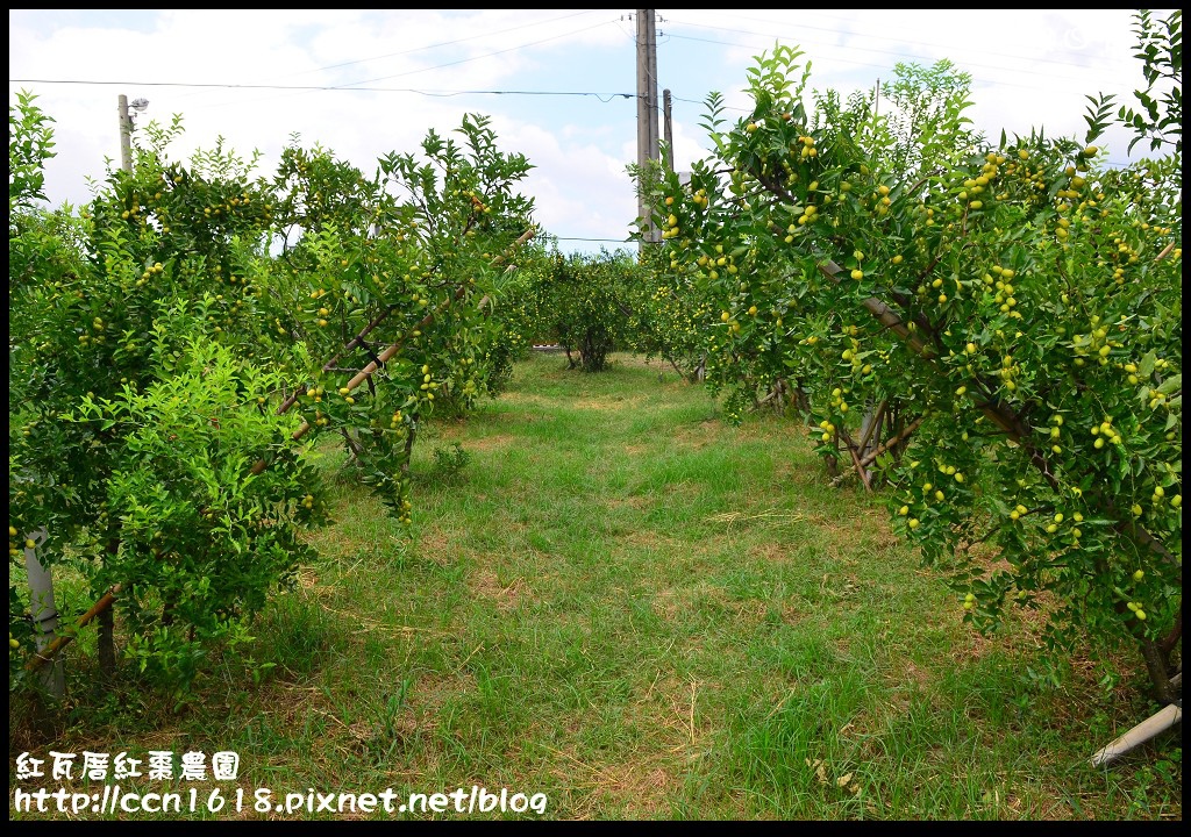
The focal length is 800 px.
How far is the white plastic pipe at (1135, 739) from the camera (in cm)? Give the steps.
Edge pixels: (1090, 764), (1181, 709)
Real size ≈ 29.2 cm
Size in the image = √((1181 - 1090)² + (764 - 709)²) = 106 px
Depth = focal length × real size / size in the image = 800 × 29.2 / 106 = 220.4 cm
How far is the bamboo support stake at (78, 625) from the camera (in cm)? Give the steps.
Edge pixels: (28, 671), (122, 587)
Real size ≈ 39.1 cm
Size in the image = √((122 - 28)² + (671 - 587)²) = 126 px
Depth = focal length × real size / size in the image = 800 × 39.1 / 126 = 248.3 cm
